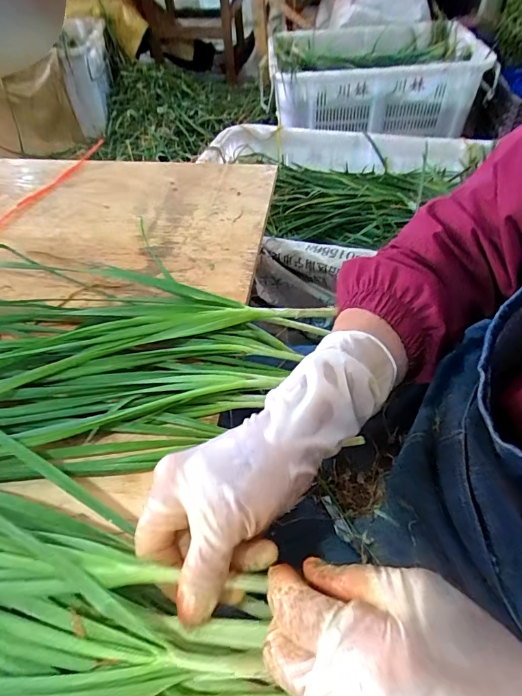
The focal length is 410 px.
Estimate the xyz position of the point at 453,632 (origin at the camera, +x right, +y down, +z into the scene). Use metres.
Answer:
(0.071, 0.105, 0.152)

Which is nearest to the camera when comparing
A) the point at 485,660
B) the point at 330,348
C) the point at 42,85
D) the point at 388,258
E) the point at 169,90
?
the point at 485,660

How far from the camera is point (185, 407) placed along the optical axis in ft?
1.056

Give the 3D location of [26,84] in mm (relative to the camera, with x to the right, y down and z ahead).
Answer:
(-764, -858, 1341)

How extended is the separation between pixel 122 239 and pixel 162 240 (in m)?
0.049

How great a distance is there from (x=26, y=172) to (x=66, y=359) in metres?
0.402

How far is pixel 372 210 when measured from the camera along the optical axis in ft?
2.731

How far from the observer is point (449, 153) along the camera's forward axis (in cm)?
86.2

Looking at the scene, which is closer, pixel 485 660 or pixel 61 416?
pixel 485 660

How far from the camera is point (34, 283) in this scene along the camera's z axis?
436 mm

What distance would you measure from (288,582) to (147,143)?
1610 millimetres

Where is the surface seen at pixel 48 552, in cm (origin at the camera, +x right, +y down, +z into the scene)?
(-11.5, 11.0, 22.2)

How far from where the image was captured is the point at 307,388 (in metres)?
0.229

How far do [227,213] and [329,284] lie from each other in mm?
246

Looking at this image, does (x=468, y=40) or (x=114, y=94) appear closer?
(x=468, y=40)

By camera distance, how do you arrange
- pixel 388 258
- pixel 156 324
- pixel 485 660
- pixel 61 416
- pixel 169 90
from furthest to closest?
pixel 169 90 → pixel 156 324 → pixel 61 416 → pixel 388 258 → pixel 485 660

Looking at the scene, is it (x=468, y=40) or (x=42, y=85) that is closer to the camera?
(x=468, y=40)

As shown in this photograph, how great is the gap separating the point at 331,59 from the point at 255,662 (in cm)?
150.8

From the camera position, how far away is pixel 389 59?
1356 millimetres

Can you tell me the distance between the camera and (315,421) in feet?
0.732

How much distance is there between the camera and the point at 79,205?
0.529 meters

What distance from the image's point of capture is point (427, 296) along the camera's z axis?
26.5cm

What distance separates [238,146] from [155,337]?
784mm
